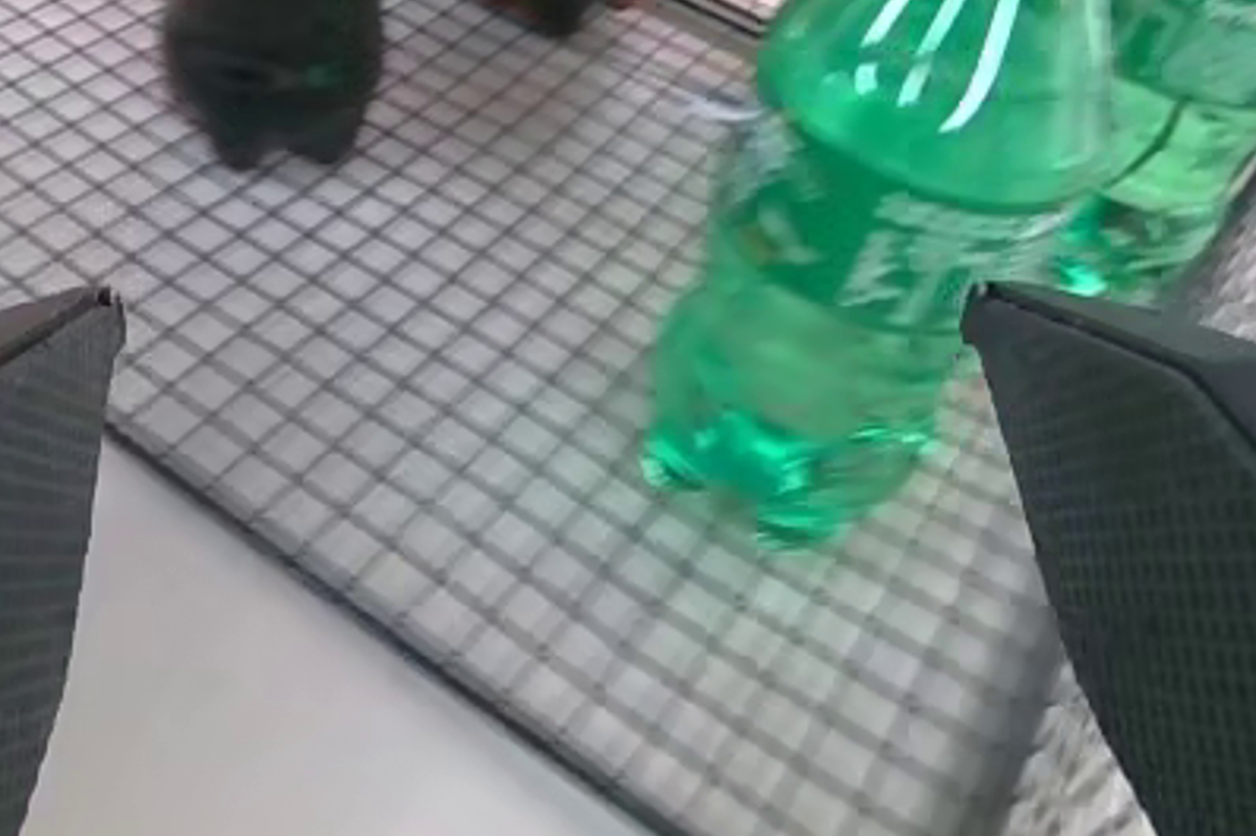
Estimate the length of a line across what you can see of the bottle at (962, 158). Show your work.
Real size ≈ 5.5 cm
Edge pixels: (758, 86), (1076, 199)
Size in pixels = √((1076 - 758)² + (199 - 86)²) = 337 px
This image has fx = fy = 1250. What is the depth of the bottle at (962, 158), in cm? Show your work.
Distance from the camera = focal length × real size / size in pixels = 1250 × 5.5 / 337 = 20.4 cm
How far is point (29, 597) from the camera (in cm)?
8.1
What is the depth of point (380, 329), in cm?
30.6
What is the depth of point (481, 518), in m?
0.268
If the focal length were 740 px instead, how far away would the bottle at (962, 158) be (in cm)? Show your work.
Distance from the camera = focal length × real size / size in pixels = 740 × 5.5 / 337 = 12.1 cm
